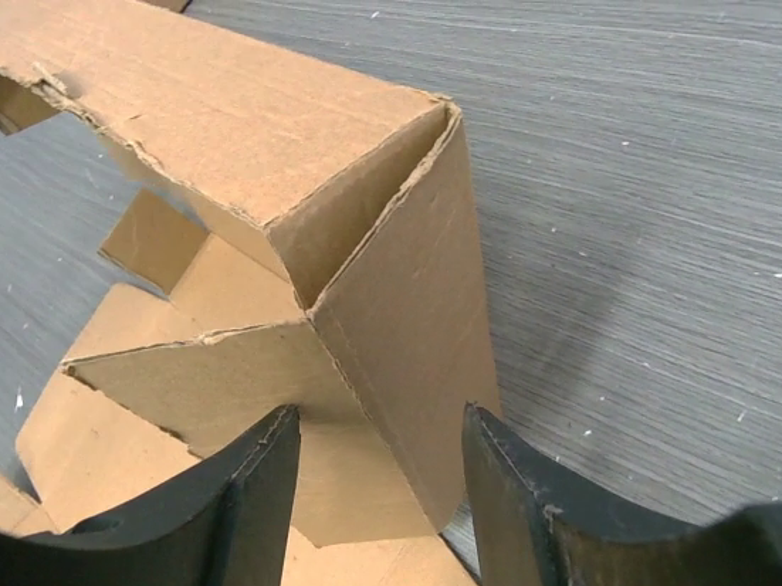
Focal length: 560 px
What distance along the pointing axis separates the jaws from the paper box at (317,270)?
0.2 in
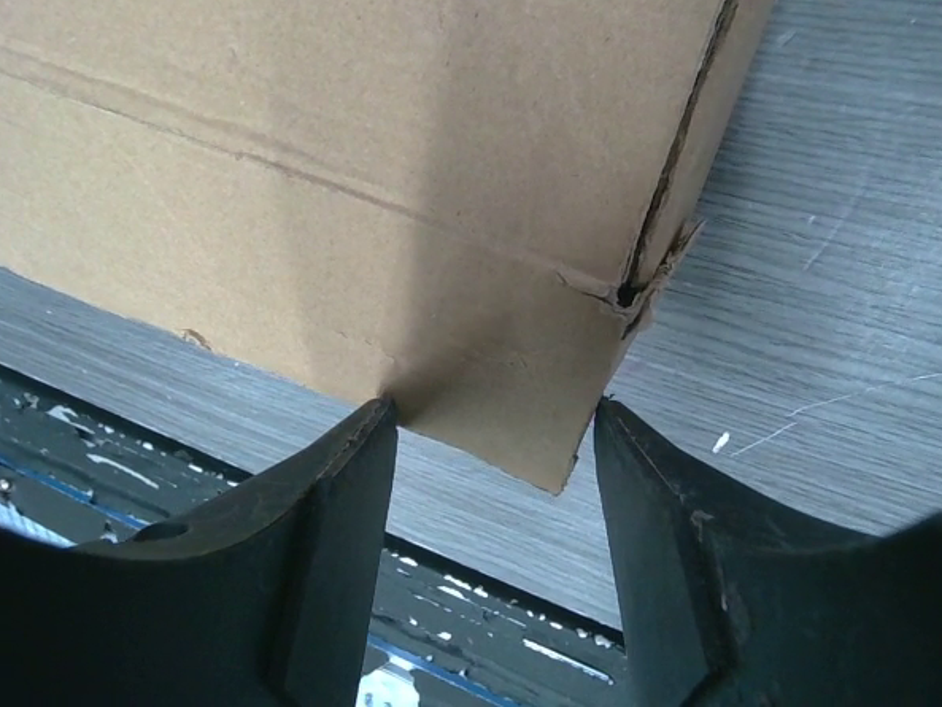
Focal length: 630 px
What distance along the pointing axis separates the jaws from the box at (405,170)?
0.8 in
